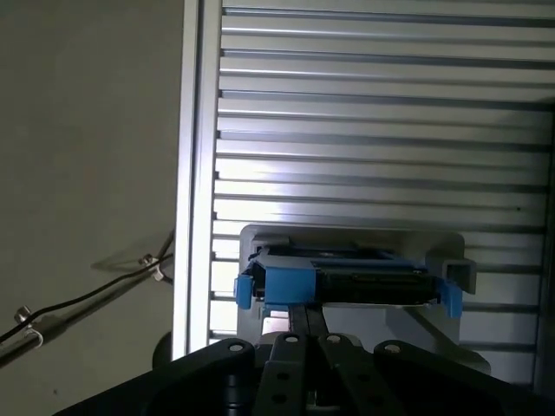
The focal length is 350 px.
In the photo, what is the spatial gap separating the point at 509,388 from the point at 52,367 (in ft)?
4.732

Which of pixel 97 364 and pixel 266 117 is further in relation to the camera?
pixel 97 364

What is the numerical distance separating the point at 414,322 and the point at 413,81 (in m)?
0.227

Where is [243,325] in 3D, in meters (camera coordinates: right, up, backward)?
(-0.033, -0.109, -0.331)

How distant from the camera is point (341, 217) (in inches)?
13.25

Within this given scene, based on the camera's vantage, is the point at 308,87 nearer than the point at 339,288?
No

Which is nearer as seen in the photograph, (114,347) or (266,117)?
(266,117)

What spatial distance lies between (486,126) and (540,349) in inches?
8.75

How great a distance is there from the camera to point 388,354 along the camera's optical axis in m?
0.109

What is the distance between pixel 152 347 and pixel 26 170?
2.428ft

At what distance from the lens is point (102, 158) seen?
1.150m

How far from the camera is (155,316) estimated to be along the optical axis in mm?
1147

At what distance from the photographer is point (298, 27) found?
33.7 centimetres

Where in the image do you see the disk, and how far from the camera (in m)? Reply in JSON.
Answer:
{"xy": [347, 284], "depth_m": 0.183}

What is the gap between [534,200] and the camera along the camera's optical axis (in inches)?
13.16

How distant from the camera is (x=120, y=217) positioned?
1.149 m

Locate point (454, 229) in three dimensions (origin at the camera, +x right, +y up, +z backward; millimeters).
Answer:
(175, -16, -335)

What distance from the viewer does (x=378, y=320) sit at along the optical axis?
1.070 ft
